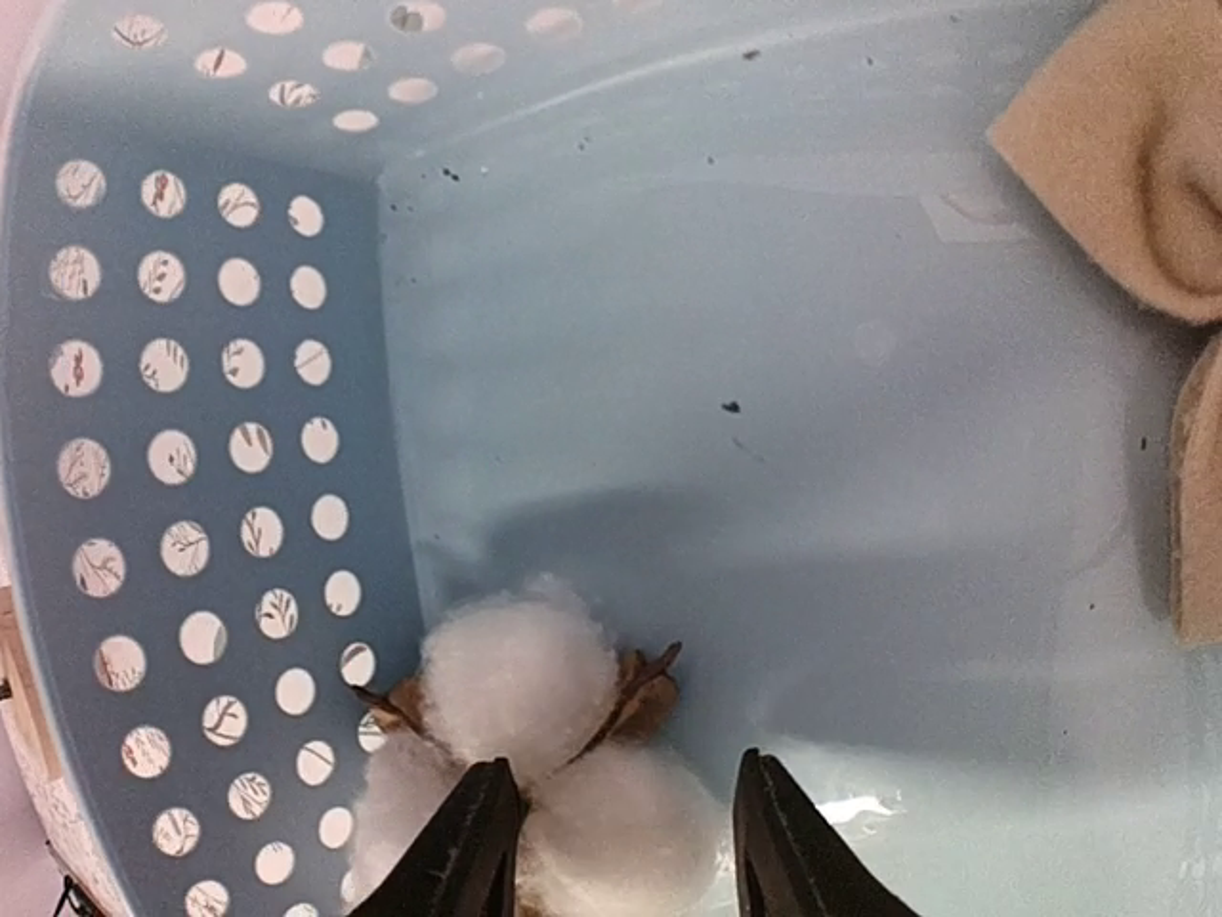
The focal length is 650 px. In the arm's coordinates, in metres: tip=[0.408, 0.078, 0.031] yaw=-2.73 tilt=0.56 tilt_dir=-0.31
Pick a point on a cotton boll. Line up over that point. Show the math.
Cotton boll: at (621, 831)
Going straight down, the gripper lands at: (622, 788)
Offset right in the picture ≈ 0.002 m
Offset up in the picture ≈ -0.004 m
Picture right, in the arm's axes = (cos(yaw), sin(yaw)) = (cos(-2.73), sin(-2.73)) = (-0.916, -0.400)
Picture up, in the arm's axes = (-sin(yaw), cos(yaw)) = (0.400, -0.916)
Move = offset right * picture right + offset up * picture up = 0.002 * (-0.916, -0.400) + (-0.004) * (0.400, -0.916) = (-0.003, 0.003) m
Goal = tip + move = (0.408, 0.078) + (-0.003, 0.003) = (0.405, 0.081) m
Distance to move = sqrt((-0.003)^2 + 0.003^2) = 0.004 m
Lined up before the move (within 0.02 m)? 0.004 < 0.02, so yes
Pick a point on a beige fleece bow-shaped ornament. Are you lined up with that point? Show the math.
Beige fleece bow-shaped ornament: at (1114, 132)
Going straight down, the gripper lands at: (622, 788)
Offset right in the picture ≈ 0.072 m
Offset up in the picture ≈ 0.096 m
Picture right, in the arm's axes = (cos(yaw), sin(yaw)) = (cos(-2.73), sin(-2.73)) = (-0.916, -0.400)
Picture up, in the arm's axes = (-sin(yaw), cos(yaw)) = (0.400, -0.916)
Move = offset right * picture right + offset up * picture up = 0.072 * (-0.916, -0.400) + 0.096 * (0.400, -0.916) = (-0.028, -0.117) m
Goal = tip + move = (0.408, 0.078) + (-0.028, -0.117) = (0.380, -0.039) m
Distance to move = sqrt((-0.028)^2 + (-0.117)^2) = 0.120 m
Lined up (within 0.02 m)? 0.120 >= 0.02, so no
